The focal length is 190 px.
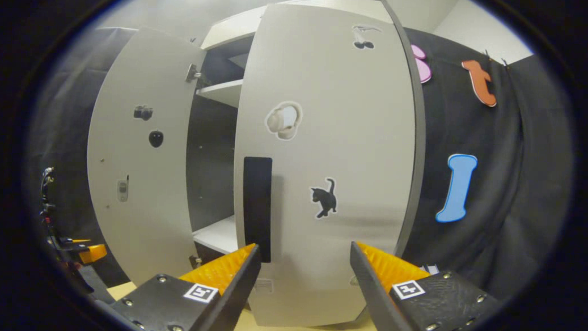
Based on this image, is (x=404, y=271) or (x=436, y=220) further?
(x=436, y=220)

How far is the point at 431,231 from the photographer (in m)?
0.538

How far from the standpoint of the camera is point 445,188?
0.507 m

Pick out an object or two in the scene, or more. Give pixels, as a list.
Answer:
- headphone sticker [283,119]
- dark vertical handle [257,200]
- cat sticker [325,197]

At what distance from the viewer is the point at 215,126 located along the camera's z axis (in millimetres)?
508

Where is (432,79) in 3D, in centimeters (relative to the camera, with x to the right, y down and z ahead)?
(52.1, -38.2, 47.5)

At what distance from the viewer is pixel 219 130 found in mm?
530

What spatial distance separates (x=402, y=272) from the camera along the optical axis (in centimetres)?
8.1

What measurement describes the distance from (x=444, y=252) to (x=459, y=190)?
1.078 feet

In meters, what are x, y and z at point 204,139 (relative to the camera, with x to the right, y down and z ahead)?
(-0.253, -0.086, 0.472)

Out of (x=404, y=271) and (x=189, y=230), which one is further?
(x=189, y=230)

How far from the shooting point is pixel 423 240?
55.3 centimetres

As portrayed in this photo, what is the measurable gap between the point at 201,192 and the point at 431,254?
926mm

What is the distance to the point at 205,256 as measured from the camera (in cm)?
44.8

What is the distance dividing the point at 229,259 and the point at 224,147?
0.504m

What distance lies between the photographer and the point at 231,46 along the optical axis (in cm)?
38.5

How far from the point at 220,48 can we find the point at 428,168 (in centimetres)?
80.0

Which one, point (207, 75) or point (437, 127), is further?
point (437, 127)
